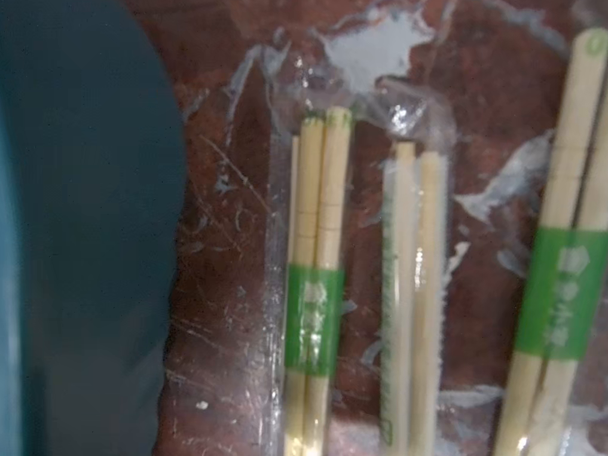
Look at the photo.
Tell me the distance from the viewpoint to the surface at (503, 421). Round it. The surface at (503, 421) sits about 4 inches away.
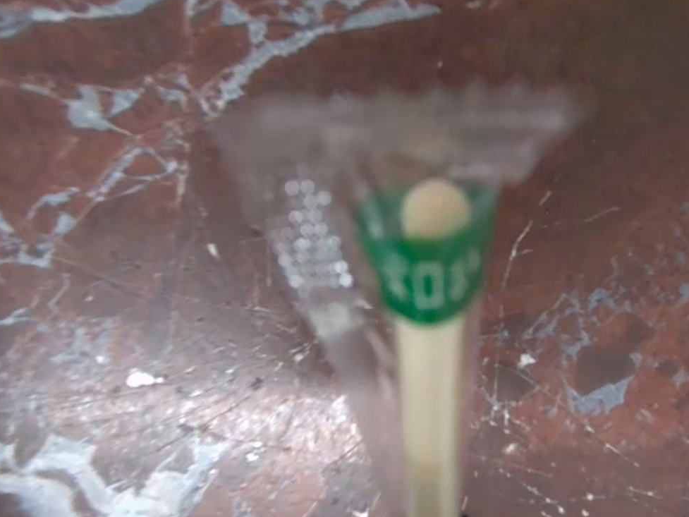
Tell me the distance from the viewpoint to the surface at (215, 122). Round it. The surface at (215, 122) sits about 5 inches away.
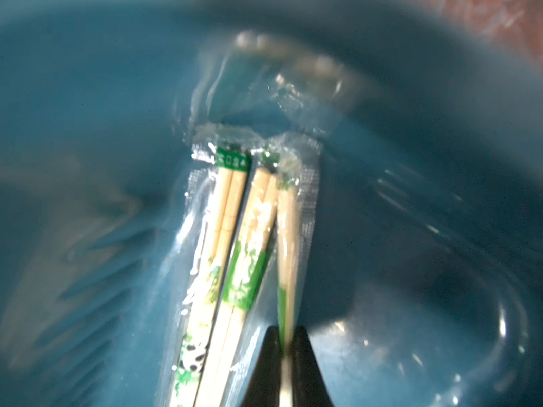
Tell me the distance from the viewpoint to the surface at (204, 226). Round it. The surface at (204, 226) sits about 4 inches away.
